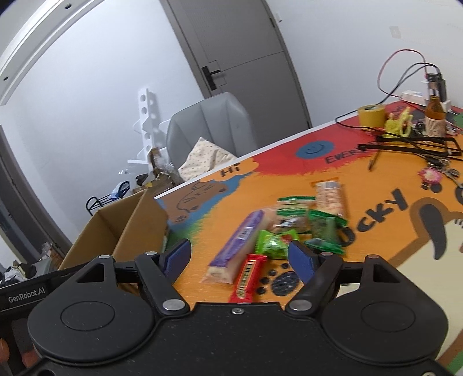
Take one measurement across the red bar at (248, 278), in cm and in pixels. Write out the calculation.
Real span ≈ 2.5 cm
Endpoints: (238, 275), (258, 282)
Apparent span = √((258 - 238)² + (282 - 275)²) = 21 px
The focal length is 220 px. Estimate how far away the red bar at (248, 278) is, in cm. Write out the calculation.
Distance from the camera = focal length · real span / apparent span = 220 · 2.5 / 21 = 26.2 cm
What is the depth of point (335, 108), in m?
1.382
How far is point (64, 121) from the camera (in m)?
1.666
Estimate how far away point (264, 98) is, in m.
1.890
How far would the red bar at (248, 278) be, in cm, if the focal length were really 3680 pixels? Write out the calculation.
Distance from the camera = focal length · real span / apparent span = 3680 · 2.5 / 21 = 438.1 cm
